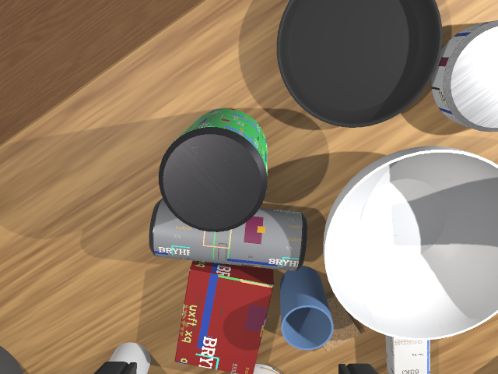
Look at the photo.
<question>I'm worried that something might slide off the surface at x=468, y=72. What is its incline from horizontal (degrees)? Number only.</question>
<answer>0</answer>
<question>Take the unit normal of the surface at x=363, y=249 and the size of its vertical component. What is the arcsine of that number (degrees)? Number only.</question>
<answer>54</answer>
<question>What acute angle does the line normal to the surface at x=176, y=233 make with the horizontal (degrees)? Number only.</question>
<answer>75</answer>
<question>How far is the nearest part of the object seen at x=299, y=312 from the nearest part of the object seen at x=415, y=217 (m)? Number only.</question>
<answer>0.014</answer>
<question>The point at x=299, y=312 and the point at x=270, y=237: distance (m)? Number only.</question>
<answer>0.101</answer>
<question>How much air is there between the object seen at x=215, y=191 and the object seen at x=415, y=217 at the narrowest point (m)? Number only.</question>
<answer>0.058</answer>
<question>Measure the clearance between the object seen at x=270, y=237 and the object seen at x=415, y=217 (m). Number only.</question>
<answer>0.014</answer>
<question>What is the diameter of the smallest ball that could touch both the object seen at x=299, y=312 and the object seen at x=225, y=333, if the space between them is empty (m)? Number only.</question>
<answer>0.009</answer>
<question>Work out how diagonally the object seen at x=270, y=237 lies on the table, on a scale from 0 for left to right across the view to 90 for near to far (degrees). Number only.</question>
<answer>5</answer>
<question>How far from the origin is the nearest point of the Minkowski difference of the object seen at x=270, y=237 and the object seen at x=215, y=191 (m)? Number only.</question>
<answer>0.009</answer>
